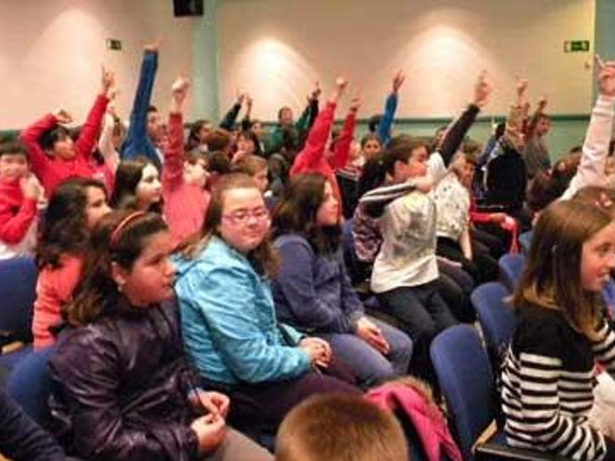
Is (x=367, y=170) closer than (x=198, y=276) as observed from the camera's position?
No

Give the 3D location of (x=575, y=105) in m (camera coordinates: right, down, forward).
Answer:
(3.36, -1.57, 10.43)

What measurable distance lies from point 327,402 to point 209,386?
1.36 m

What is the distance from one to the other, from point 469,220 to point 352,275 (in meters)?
1.59

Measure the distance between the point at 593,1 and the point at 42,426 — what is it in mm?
9727

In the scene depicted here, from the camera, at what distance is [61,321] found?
8.11 feet

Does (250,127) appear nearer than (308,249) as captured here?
No

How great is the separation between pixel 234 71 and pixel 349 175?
6.31m

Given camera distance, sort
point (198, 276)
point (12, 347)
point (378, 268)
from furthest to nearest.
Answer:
1. point (378, 268)
2. point (12, 347)
3. point (198, 276)

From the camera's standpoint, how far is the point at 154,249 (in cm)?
221

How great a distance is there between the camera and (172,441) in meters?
2.08

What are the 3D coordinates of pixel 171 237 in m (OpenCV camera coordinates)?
(-0.40, 0.02, 2.37)

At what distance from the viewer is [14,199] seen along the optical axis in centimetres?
388

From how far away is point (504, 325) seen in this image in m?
2.96

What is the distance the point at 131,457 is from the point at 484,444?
95 cm

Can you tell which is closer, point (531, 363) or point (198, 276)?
point (531, 363)

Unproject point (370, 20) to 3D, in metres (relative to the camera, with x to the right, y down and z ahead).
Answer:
(0.87, -2.92, 11.39)

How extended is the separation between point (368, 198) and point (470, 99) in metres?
7.15

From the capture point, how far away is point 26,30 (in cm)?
877

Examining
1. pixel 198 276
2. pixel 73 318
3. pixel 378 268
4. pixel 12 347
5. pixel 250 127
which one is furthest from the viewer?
pixel 250 127

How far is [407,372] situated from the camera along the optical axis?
3.72 meters

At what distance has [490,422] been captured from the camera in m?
2.54

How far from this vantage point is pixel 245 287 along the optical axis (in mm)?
2642
